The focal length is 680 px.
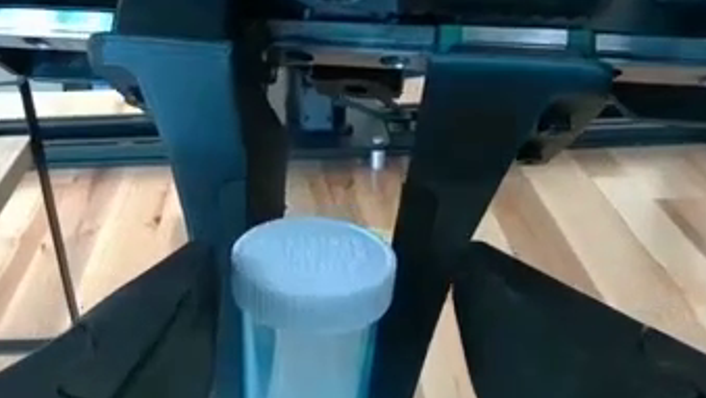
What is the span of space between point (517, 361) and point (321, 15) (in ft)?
0.271

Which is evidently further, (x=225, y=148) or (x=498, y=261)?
(x=225, y=148)

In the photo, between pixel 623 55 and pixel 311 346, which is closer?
pixel 311 346

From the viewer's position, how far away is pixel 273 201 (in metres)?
0.145

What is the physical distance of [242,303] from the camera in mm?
109

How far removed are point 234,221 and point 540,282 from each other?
63mm

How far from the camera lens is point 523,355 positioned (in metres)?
0.087

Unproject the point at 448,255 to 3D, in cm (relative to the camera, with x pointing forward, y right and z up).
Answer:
(13.4, 1.8, -1.1)

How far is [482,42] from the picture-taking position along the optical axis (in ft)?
0.432

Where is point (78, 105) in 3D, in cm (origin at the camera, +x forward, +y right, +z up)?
(69.6, -29.6, 10.1)

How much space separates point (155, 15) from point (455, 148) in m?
0.062

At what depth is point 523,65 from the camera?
12.6 centimetres

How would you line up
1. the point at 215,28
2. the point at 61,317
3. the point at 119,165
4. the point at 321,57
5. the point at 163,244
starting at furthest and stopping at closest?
1. the point at 119,165
2. the point at 163,244
3. the point at 61,317
4. the point at 321,57
5. the point at 215,28

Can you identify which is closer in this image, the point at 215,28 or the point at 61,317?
the point at 215,28

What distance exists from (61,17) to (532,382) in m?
0.114

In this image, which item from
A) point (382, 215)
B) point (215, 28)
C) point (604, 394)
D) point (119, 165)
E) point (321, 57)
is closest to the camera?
point (604, 394)

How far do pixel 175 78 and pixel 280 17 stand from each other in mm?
28

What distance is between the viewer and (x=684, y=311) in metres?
0.464

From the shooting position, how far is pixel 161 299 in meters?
0.080

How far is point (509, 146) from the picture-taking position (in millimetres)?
131

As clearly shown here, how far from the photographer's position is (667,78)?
13.8cm

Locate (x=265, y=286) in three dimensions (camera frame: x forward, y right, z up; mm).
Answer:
(106, -14, -14)
